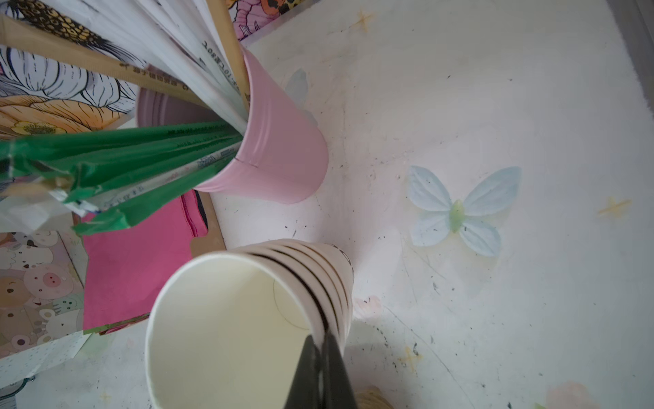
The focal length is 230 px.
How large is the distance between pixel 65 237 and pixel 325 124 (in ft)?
1.85

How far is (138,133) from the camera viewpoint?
149 millimetres

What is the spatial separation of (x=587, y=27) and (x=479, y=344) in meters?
0.30

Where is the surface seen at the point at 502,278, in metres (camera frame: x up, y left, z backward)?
(-0.062, -0.186, -0.234)

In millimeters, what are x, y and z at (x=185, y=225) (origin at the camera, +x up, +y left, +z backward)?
(-15, 186, -314)

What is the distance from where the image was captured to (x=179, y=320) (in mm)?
119

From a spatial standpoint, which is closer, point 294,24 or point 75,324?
point 294,24

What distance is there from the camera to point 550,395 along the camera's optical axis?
0.723ft

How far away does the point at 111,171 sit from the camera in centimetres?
11.5

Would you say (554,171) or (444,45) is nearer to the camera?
(554,171)

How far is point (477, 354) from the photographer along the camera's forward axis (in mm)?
240

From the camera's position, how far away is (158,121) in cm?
18.6

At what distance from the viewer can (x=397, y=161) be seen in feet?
0.88

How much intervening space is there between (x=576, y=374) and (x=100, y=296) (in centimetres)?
58.7

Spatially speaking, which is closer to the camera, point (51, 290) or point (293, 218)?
point (293, 218)

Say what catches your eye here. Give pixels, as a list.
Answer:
- top cup (219, 318)

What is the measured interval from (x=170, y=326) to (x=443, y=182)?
10.44 inches

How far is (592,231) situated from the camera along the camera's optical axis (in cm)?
21.3
